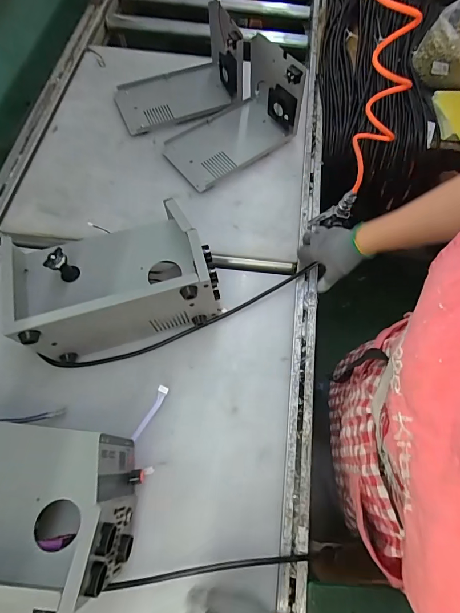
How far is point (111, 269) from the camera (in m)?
0.536
